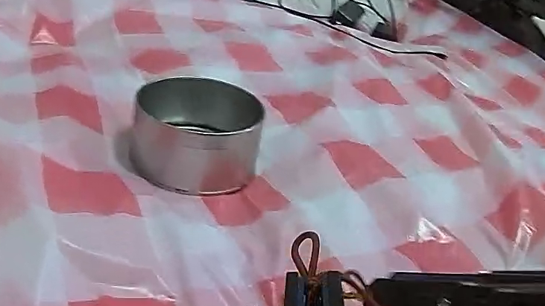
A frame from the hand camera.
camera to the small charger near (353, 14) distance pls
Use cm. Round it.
About 85 cm from the camera.

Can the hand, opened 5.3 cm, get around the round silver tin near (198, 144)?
No

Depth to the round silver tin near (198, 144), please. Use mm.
That's 296 mm.

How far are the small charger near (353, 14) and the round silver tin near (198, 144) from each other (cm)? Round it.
It comes to 64 cm.

